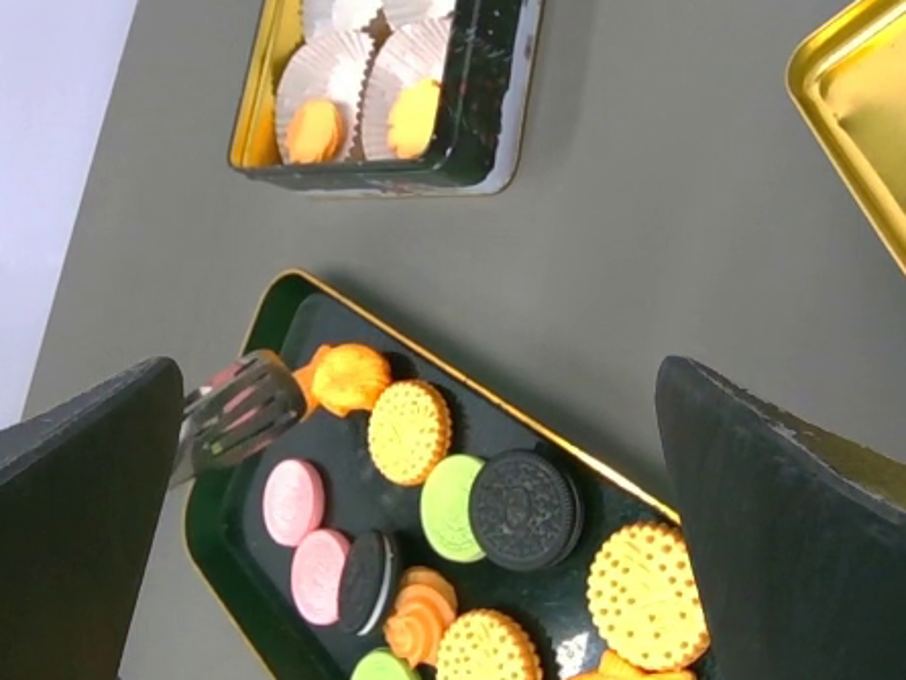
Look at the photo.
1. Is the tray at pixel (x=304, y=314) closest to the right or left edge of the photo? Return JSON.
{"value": "left"}
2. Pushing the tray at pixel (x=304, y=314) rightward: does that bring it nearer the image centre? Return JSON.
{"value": "yes"}
